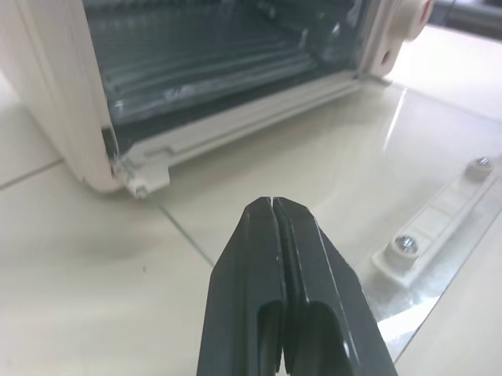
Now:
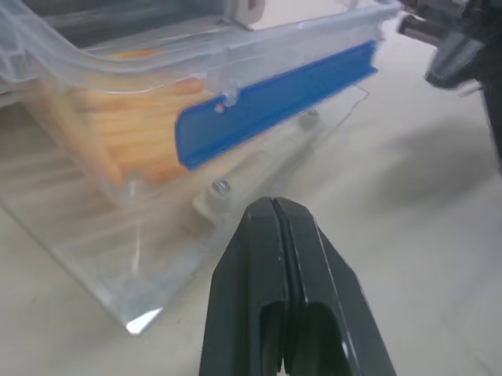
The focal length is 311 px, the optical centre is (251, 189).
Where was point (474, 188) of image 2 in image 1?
out of view
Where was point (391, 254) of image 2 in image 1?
out of view
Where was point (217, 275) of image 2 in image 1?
on the gripper
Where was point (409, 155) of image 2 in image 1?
out of view
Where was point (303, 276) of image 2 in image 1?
on the gripper
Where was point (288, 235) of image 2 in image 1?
on the gripper
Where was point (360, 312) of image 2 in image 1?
on the gripper
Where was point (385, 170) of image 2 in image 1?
out of view
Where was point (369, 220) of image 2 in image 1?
out of view
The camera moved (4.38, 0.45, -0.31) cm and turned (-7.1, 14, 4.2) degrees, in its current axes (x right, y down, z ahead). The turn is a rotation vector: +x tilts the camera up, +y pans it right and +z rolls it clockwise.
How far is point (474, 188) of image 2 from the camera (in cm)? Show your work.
Same point in image 1: out of view, so can't triangulate
Estimated depth ≈ 21.7 cm
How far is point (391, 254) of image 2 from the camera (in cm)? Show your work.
Same point in image 1: out of view, so can't triangulate
Estimated depth ≈ 16.8 cm
